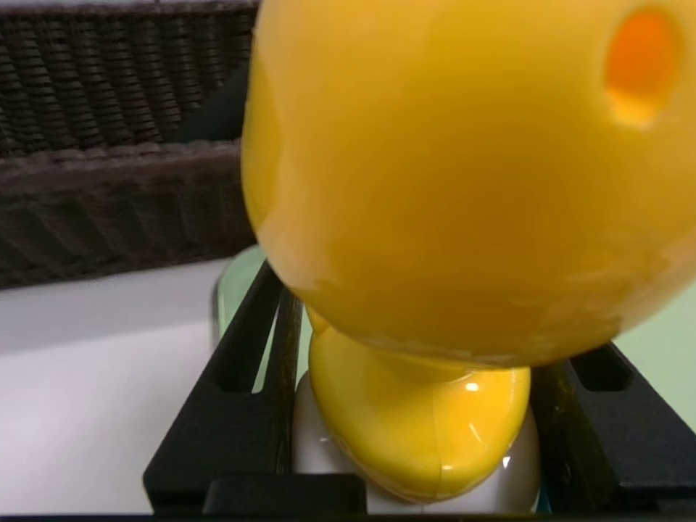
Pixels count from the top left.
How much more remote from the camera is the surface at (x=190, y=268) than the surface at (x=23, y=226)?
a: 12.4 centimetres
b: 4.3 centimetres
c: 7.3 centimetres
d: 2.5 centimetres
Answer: c
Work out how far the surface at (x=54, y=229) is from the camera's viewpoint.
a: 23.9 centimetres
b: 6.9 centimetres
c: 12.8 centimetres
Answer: a
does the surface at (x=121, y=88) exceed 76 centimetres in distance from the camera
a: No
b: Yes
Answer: a
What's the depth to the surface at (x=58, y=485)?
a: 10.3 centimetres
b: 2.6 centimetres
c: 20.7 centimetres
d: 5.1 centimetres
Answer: c
